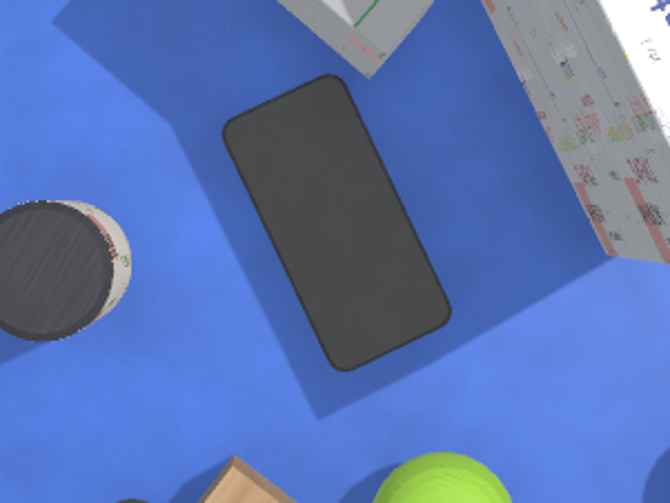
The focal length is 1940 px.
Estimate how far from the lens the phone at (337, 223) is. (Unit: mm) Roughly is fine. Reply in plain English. Somewhere near 1027mm.
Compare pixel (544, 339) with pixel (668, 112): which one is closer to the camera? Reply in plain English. Pixel (668, 112).
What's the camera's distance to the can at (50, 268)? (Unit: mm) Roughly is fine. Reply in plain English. Depth: 910mm.
